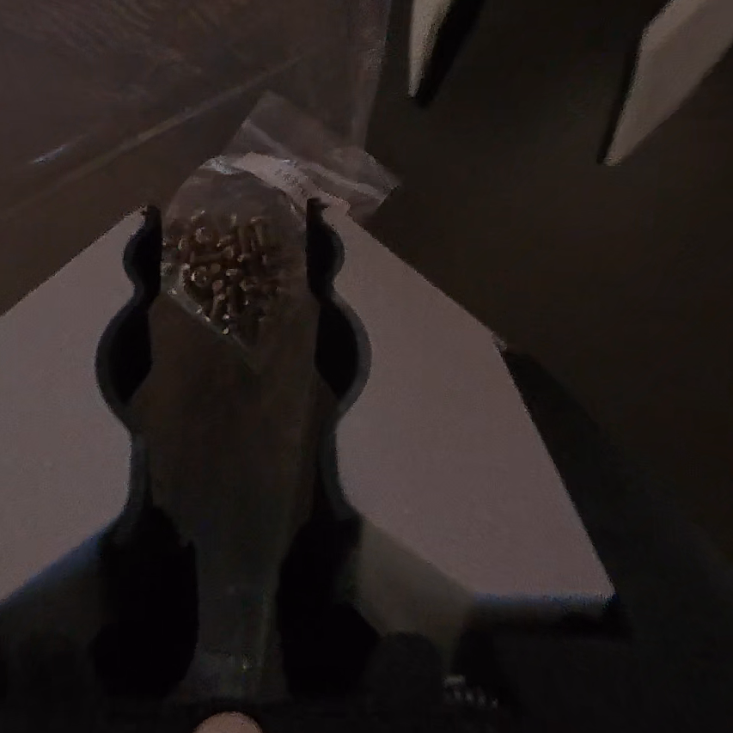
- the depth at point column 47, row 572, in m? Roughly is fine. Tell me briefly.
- 0.06 meters from the camera.
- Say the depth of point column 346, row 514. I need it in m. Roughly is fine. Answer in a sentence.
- I'd estimate 0.08 meters.
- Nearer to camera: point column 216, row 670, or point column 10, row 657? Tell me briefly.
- Closer: point column 10, row 657
